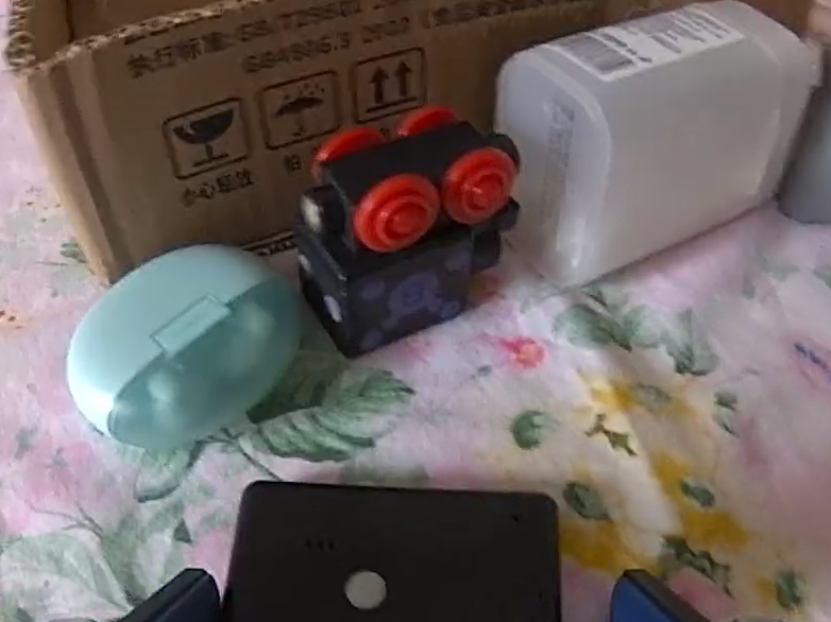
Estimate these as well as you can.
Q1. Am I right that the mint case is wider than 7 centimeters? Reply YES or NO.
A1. NO

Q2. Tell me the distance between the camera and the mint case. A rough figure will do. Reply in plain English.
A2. The mint case sits about 17 centimeters away.

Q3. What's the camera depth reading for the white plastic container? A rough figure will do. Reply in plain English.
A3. Close to 17 centimeters.

